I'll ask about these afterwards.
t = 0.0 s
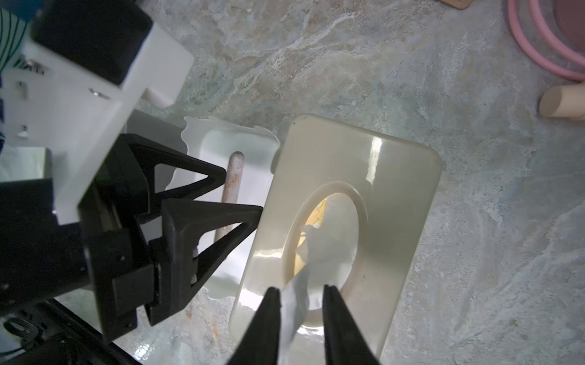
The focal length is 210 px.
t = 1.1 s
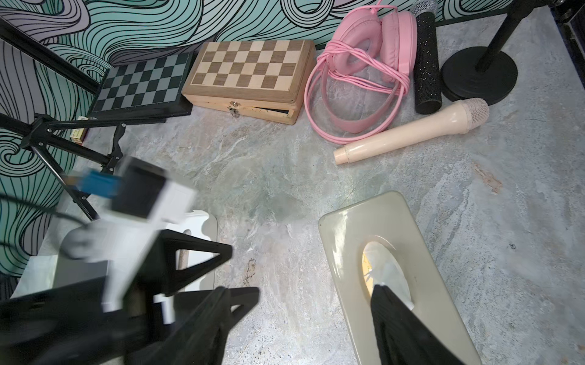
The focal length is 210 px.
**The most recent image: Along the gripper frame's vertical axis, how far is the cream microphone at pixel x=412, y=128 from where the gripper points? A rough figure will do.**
Up: 1 centimetre.

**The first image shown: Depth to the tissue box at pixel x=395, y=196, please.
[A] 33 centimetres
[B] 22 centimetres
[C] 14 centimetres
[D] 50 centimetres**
[C]

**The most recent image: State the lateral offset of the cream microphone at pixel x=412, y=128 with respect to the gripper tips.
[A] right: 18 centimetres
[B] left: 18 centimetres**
[A]

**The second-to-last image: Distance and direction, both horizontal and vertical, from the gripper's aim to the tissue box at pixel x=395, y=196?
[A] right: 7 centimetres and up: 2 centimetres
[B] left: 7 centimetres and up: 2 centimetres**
[A]

